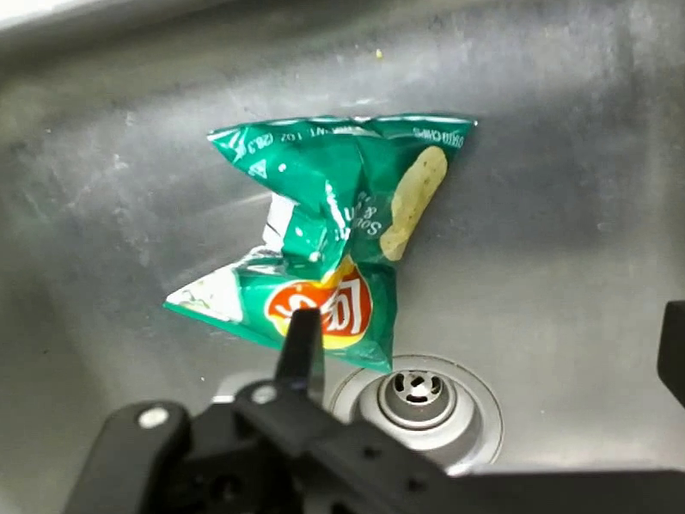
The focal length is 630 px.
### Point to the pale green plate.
I can't see the pale green plate here.

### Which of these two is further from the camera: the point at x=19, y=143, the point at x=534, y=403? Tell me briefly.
The point at x=534, y=403 is further away.

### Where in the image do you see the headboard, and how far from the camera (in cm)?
This photo doesn't show any headboard.

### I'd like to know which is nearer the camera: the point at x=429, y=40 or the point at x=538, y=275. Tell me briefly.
It's the point at x=429, y=40.

